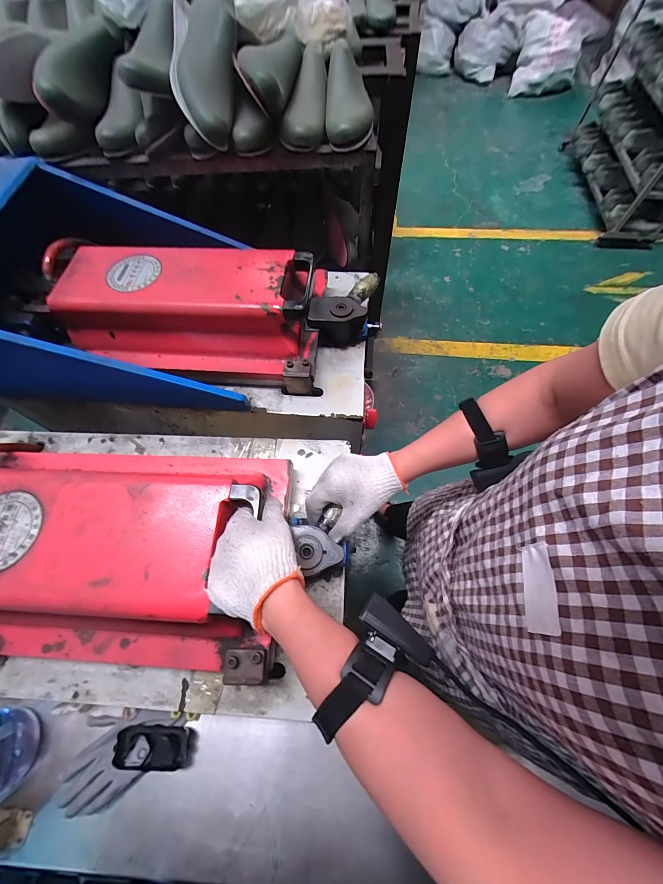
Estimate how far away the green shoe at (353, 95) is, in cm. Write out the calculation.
Opposite edges: (345, 39), (345, 151)
True size across the view: about 21.6 cm
Apparent size = 151 - 39 = 112 px
Focal length: about 320 px
Depth = focal length * true size / apparent size = 320 * 21.6 / 112 = 61.7 cm
